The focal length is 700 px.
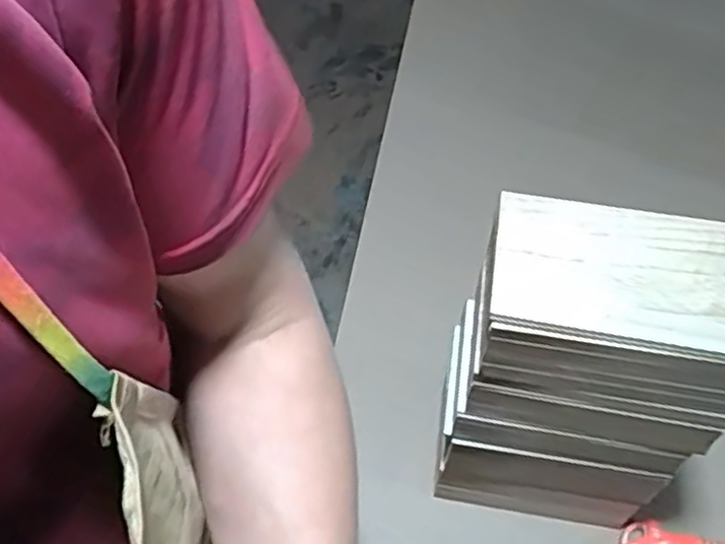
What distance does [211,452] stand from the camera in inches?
13.79

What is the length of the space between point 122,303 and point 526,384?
30.3 cm

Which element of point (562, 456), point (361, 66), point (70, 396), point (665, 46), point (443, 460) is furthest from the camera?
point (361, 66)

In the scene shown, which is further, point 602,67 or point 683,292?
point 602,67

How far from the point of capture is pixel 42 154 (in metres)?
0.18

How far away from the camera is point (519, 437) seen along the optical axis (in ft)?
1.73

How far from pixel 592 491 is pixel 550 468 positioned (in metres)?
0.05

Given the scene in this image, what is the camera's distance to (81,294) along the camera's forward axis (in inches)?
8.47

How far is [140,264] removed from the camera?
24.5cm

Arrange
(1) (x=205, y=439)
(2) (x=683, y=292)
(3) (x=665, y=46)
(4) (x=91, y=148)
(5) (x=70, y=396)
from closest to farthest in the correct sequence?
1. (4) (x=91, y=148)
2. (5) (x=70, y=396)
3. (1) (x=205, y=439)
4. (2) (x=683, y=292)
5. (3) (x=665, y=46)

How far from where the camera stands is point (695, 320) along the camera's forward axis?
0.42m

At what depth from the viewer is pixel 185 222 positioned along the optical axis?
0.26 m

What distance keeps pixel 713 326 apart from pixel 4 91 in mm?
389

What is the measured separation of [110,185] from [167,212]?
0.05 metres

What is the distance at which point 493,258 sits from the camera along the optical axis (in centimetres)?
44.3

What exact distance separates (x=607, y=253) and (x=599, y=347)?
0.205 feet

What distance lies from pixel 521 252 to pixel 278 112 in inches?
8.36

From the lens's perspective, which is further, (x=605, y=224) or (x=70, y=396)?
(x=605, y=224)

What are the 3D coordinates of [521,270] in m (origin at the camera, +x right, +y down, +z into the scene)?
(0.097, -0.001, 0.437)

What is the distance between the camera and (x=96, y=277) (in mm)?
220

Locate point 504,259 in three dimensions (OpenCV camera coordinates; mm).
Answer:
(87, -8, 441)

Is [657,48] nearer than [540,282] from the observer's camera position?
No

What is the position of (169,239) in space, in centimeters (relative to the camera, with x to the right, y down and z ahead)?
(-7.5, -1.3, 26.5)
